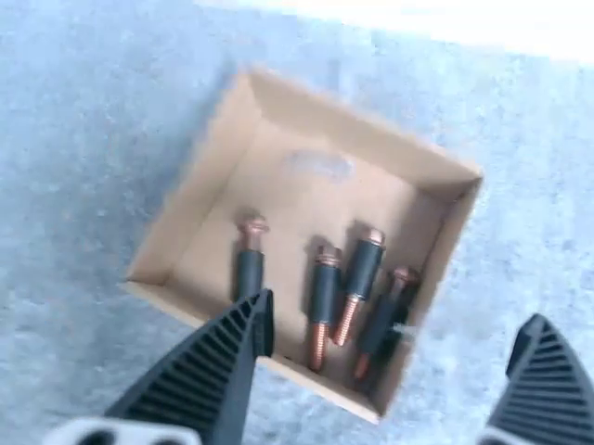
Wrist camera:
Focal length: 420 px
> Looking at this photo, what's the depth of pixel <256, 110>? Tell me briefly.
28.7 centimeters or so.
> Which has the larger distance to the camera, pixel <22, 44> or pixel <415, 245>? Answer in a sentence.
Pixel <22, 44> is the farther one.
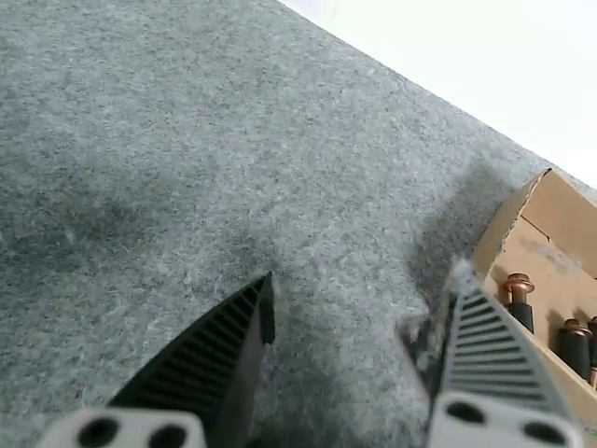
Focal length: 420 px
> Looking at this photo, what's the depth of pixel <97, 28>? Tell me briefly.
30.6 centimeters or so.
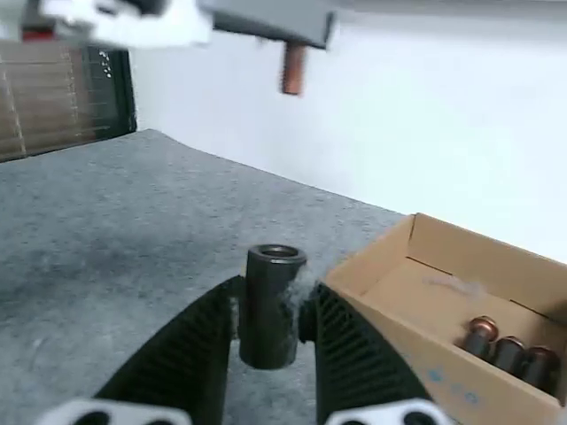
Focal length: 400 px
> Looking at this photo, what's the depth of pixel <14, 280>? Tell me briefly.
33.3 centimeters or so.
